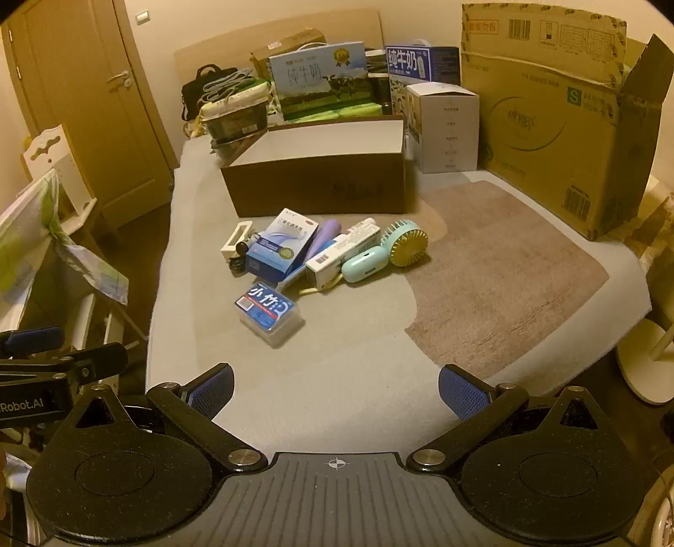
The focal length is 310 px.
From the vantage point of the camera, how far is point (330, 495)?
4.7 cm

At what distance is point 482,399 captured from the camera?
9.3cm

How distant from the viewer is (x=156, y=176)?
1789 mm

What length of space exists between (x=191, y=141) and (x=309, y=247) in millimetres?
1168

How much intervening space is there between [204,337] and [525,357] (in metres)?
0.42

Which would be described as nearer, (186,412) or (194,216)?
(186,412)

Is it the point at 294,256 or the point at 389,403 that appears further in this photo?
the point at 294,256

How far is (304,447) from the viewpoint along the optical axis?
292mm

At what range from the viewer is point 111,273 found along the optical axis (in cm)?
81.5

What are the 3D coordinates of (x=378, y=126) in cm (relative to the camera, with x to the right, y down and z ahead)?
(9.8, -37.9, 65.1)

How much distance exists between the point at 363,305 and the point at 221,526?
0.38 m

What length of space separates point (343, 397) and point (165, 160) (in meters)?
2.08

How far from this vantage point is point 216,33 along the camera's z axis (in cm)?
130.2

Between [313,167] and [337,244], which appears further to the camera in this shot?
[313,167]

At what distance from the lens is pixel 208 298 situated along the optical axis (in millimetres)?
470

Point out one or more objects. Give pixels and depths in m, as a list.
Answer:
- door (97, 105): 1.286 m
- blue medicine box (281, 245): 0.452 m
- white carton (341, 257): 0.432 m
- blue label (268, 314): 0.383 m
- mint hand fan (386, 253): 0.428 m
- open brown box (320, 185): 0.535 m

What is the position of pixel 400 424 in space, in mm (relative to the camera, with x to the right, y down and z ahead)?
(65, 135, 295)

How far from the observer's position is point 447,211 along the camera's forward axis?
532 millimetres
